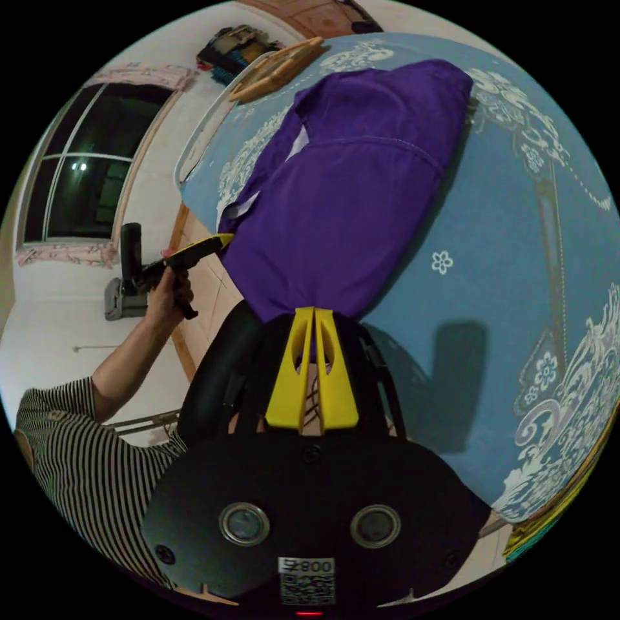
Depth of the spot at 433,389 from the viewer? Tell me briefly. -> About 0.14 m from the camera.
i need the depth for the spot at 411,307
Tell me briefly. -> The camera is 0.15 m from the spot at 411,307.
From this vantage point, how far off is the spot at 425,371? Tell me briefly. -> I'd estimate 0.14 m.
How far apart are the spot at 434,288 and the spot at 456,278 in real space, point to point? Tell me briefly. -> About 0.02 m apart.
